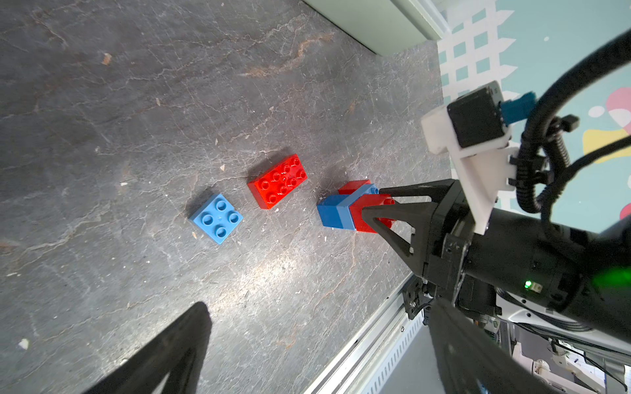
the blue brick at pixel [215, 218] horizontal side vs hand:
left
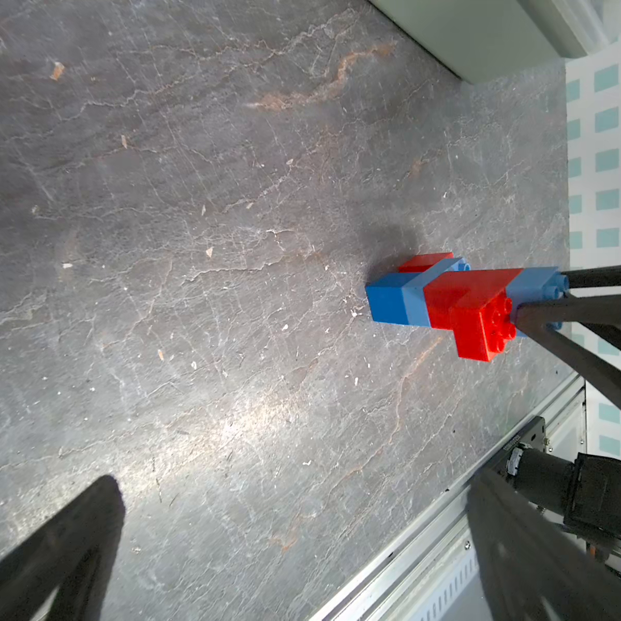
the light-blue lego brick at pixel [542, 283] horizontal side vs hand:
right
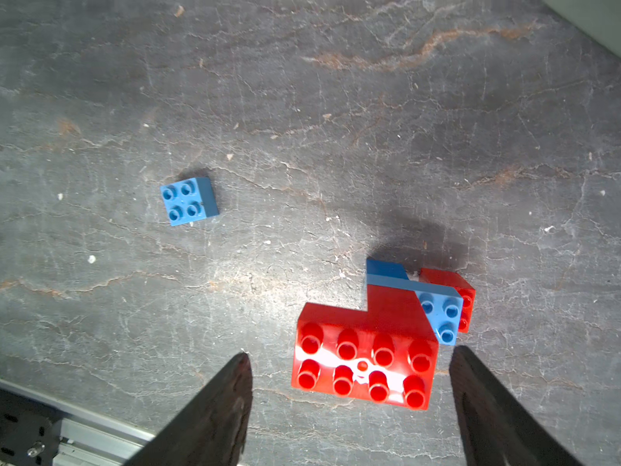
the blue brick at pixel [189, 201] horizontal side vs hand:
left
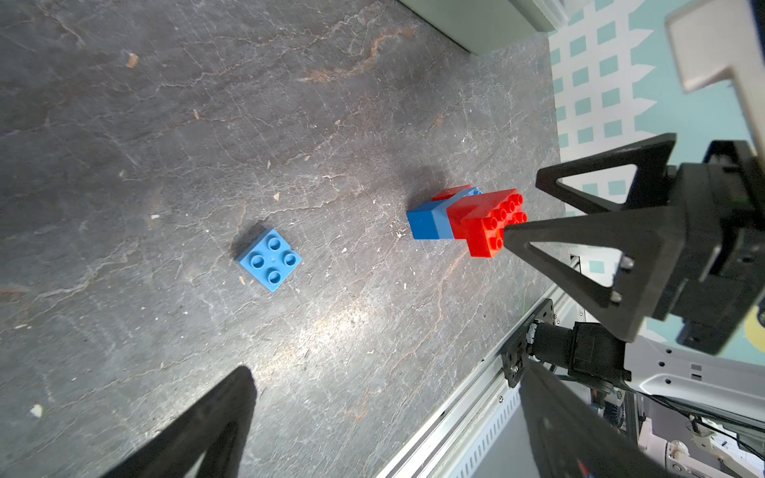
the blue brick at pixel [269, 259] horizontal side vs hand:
left
